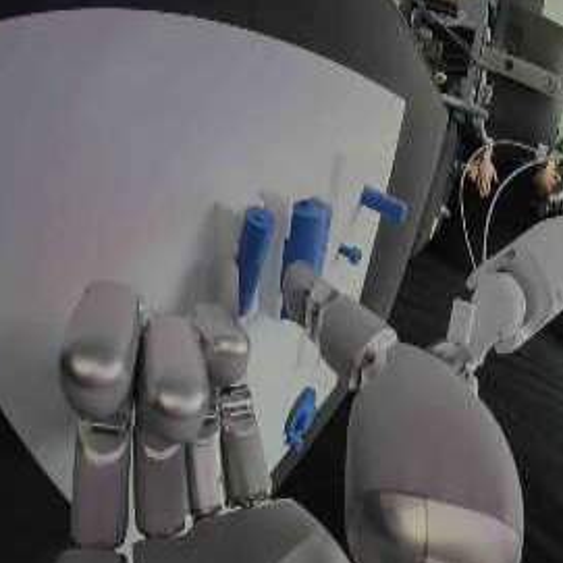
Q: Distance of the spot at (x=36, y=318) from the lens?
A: About 7.8 cm from the camera.
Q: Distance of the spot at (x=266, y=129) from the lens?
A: About 14.8 cm from the camera.
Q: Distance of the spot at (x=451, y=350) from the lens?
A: About 39.6 cm from the camera.
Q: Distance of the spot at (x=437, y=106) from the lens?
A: About 47.8 cm from the camera.
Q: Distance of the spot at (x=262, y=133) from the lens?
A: About 14.6 cm from the camera.
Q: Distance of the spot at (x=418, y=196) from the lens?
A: About 55.6 cm from the camera.
